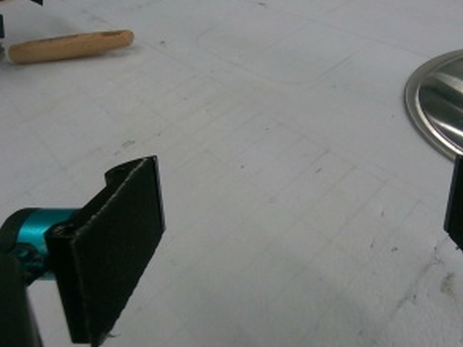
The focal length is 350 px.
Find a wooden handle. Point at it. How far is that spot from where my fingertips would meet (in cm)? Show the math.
Where the fingertips would meet: at (294, 179), depth ≈ 11.2 cm
Wooden handle: at (86, 45), depth ≈ 31.9 cm
Ahead = object depth - fingertip depth = 31.9 - 11.2 = 20.7 cm
Right of the fingertips ≈ -17.7 cm
Down from the fingertips ≈ -11.3 cm
Straight-line distance = sqrt(ahead^2 + right^2 + down^2) = sqrt(20.7^2 + (-17.7)^2 + (-11.3)^2) = 29.5 cm
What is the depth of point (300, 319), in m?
0.143
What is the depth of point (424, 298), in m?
0.143
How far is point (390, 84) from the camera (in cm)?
25.0
